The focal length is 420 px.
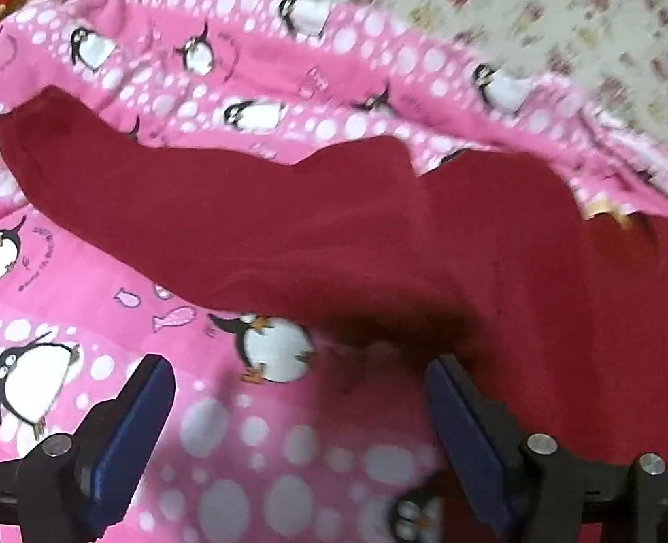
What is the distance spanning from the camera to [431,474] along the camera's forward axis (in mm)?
148

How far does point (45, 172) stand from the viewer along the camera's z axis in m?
0.251

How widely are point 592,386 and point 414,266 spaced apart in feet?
0.322

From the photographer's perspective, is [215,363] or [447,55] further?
[447,55]

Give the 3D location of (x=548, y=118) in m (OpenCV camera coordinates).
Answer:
(0.192, -0.131, 0.317)

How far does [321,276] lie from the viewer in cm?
16.2

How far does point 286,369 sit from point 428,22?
0.339m

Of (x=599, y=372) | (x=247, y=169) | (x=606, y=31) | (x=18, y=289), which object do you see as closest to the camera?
(x=599, y=372)

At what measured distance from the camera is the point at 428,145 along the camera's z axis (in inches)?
13.28

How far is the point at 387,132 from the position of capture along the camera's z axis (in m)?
0.341

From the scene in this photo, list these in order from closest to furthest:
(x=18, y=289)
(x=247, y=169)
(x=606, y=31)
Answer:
(x=18, y=289), (x=247, y=169), (x=606, y=31)

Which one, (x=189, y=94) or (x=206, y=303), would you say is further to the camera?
(x=189, y=94)

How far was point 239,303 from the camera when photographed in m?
0.173

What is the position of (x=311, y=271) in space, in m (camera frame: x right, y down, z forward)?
(-0.009, 0.000, 0.165)

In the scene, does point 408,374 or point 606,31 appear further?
point 606,31

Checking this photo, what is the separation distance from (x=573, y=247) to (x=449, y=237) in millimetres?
76

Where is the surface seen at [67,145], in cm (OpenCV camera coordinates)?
(-20.7, -9.7, 26.7)

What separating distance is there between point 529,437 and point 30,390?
0.612 ft

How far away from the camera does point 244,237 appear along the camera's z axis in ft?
0.685

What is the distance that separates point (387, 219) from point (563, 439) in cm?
12.1

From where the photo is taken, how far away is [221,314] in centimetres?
19.3

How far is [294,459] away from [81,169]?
25.0 cm

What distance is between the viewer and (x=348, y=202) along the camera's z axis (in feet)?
0.650
